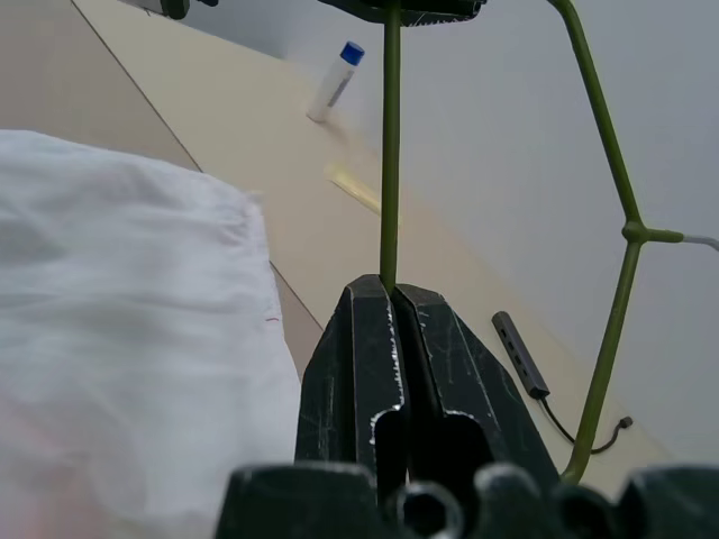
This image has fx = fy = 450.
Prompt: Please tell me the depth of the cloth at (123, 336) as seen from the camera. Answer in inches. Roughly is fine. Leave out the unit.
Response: 9

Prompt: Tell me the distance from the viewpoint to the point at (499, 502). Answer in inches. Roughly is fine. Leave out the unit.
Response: 2

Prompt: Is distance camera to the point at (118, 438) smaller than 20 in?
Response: Yes.

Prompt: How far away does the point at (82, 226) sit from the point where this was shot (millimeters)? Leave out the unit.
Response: 260

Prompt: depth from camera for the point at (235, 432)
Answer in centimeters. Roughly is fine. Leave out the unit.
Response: 23

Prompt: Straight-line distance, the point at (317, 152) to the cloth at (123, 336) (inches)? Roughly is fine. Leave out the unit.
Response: 18

